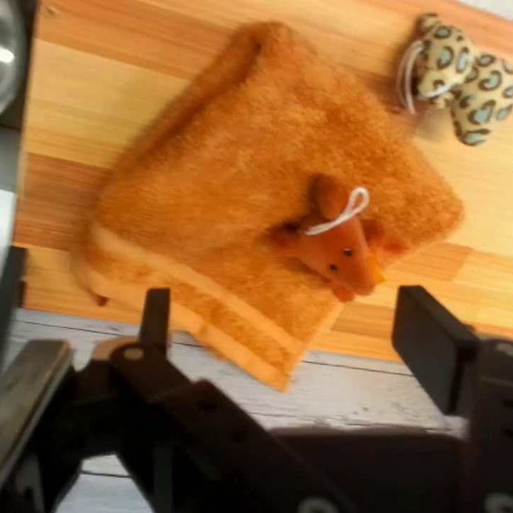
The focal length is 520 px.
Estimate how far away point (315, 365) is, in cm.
39.3
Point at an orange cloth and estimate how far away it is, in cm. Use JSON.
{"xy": [246, 156], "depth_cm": 29.4}
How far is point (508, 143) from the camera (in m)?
0.334
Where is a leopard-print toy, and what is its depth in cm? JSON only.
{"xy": [484, 90], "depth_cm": 28.0}
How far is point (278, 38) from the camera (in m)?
0.269
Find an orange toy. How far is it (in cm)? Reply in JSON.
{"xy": [343, 249], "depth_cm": 31.7}
